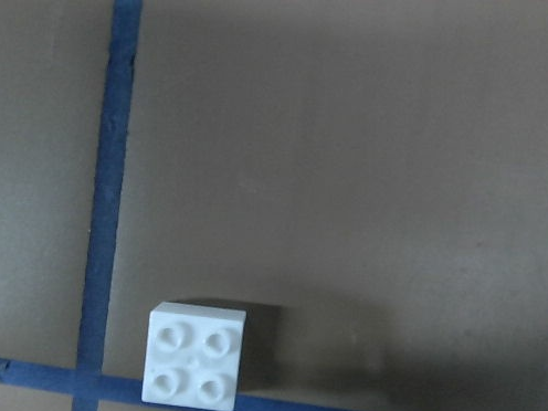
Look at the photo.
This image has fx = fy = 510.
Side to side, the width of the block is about 1.3 inches.
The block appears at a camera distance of 6.9 inches.
